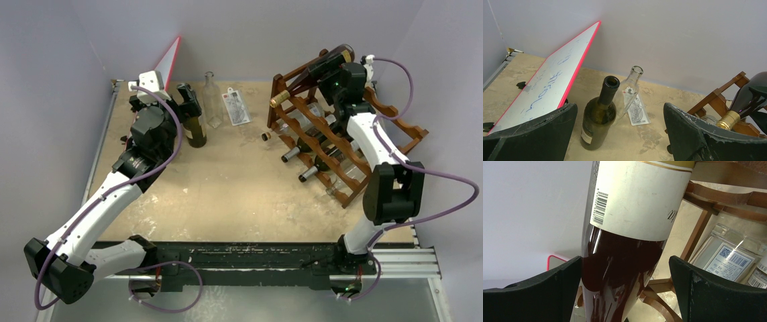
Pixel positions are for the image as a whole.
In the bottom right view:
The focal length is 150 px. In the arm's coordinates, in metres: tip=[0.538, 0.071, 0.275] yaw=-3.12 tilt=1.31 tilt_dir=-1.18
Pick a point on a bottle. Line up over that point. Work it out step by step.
Bottle: at (633, 228)
Going straight down, the gripper lands at: (707, 265)
Error right in the picture: about 0.050 m (measured in the arm's xy plane; from this camera angle, the point appears left of the landing spot)
Error up in the picture: about 0.012 m
Picture right, in the arm's axes = (cos(yaw), sin(yaw)) = (cos(-3.12), sin(-3.12)) = (-1.000, -0.022)
Picture up, in the arm's axes = (-sin(yaw), cos(yaw)) = (0.022, -1.000)
Move = error right * picture right + error up * picture up = 0.050 * (-1.000, -0.022) + 0.012 * (0.022, -1.000) = (-0.050, -0.013) m
Goal = tip + move = (0.538, 0.071) + (-0.050, -0.013) = (0.488, 0.058) m
Distance to move = sqrt((-0.050)^2 + (-0.013)^2) = 0.052 m
Lined up before moving (within 0.02 m)? 0.052 >= 0.02, so no
